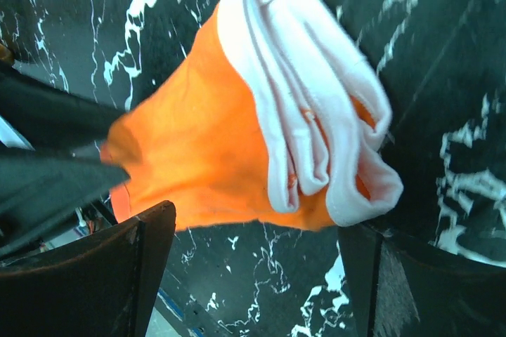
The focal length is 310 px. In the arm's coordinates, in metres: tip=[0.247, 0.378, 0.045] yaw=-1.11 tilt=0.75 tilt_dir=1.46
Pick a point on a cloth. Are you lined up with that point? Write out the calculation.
Cloth: at (248, 144)
Spot straight below the gripper: (263, 201)
Error right in the image ≈ -0.010 m
Error up in the image ≈ 0.027 m
Image right, in the arm's axes = (cos(yaw), sin(yaw)) = (cos(-1.11), sin(-1.11)) = (0.445, -0.896)
Image up, in the arm's axes = (-sin(yaw), cos(yaw)) = (0.896, 0.445)
Move = error right × image right + error up × image up = -0.010 × (0.445, -0.896) + 0.027 × (0.896, 0.445) = (0.020, 0.021) m
Target = tip + move = (0.247, 0.378) + (0.020, 0.021) = (0.267, 0.399) m
Distance to move = √(0.020² + 0.021²) = 0.029 m
Lined up (within 0.02 m)? 0.029 ≥ 0.02, so no
